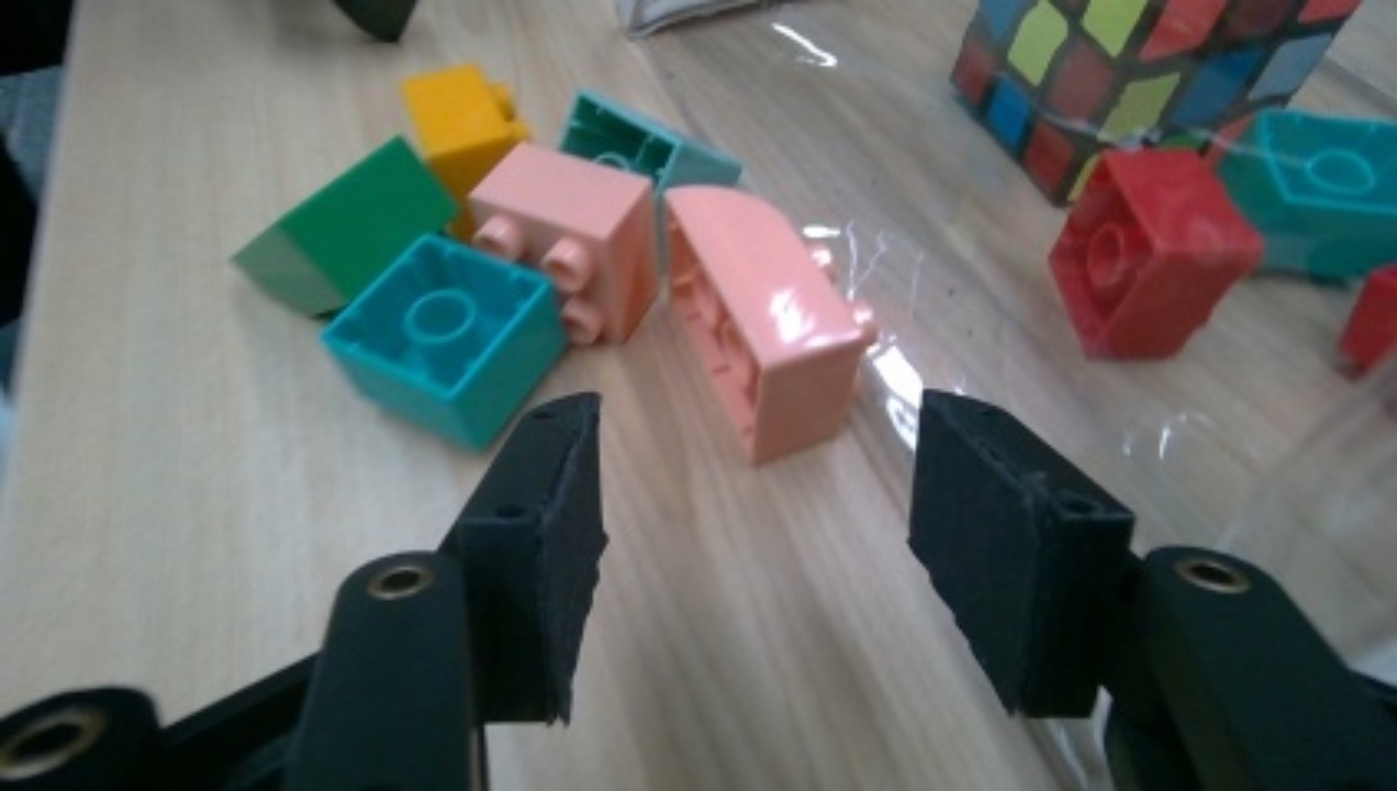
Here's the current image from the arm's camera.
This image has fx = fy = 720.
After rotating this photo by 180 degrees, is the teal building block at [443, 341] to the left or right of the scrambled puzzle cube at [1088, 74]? right
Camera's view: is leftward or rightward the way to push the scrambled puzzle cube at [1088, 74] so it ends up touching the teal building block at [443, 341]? leftward
